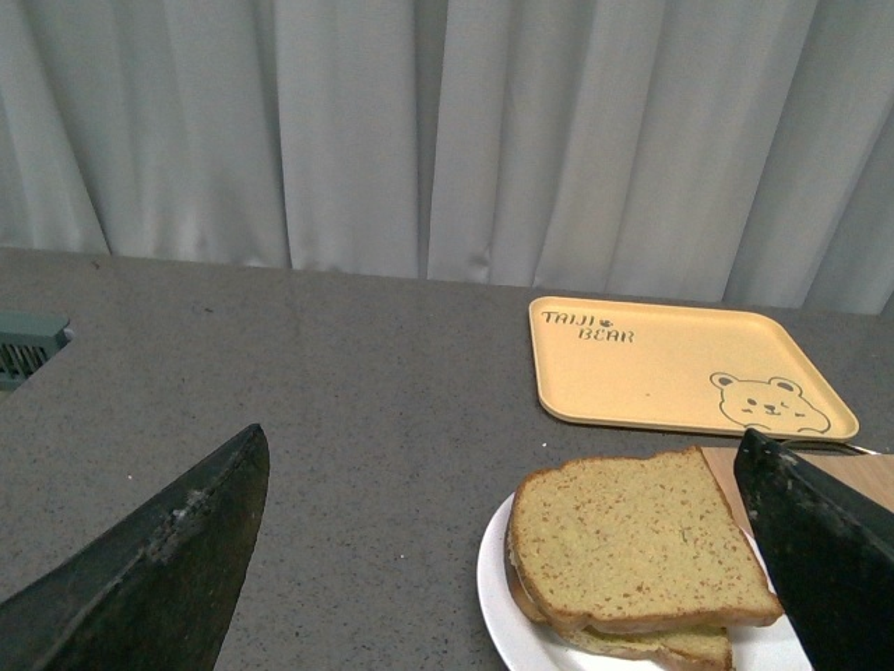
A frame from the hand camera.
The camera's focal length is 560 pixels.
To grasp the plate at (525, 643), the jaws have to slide right.
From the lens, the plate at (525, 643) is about 32 centimeters away.
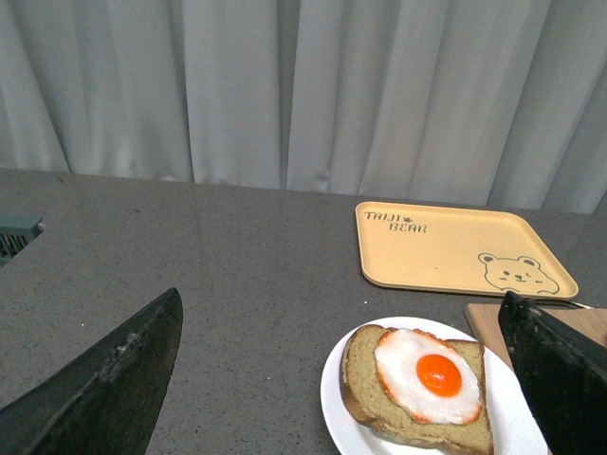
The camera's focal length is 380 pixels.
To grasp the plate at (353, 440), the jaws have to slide right.
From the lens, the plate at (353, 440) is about 32 centimeters away.
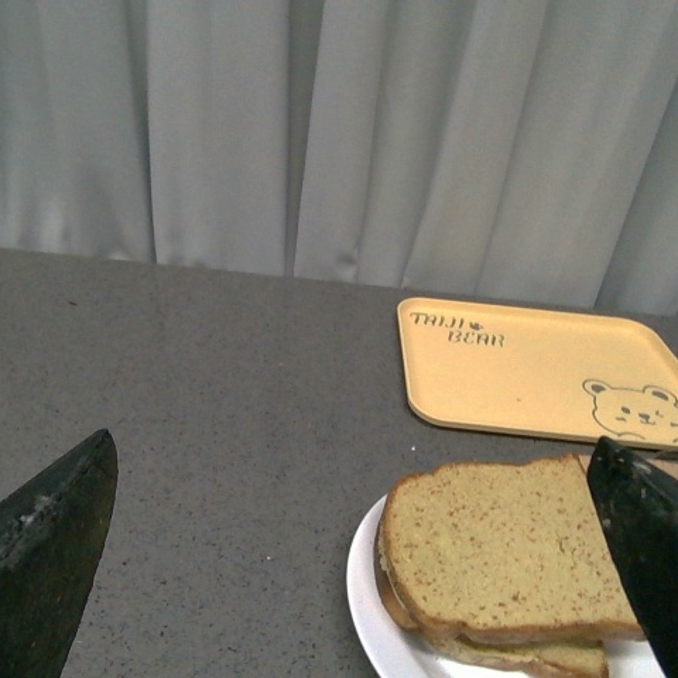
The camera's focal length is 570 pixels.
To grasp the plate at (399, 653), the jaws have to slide right.
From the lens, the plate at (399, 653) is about 31 centimeters away.
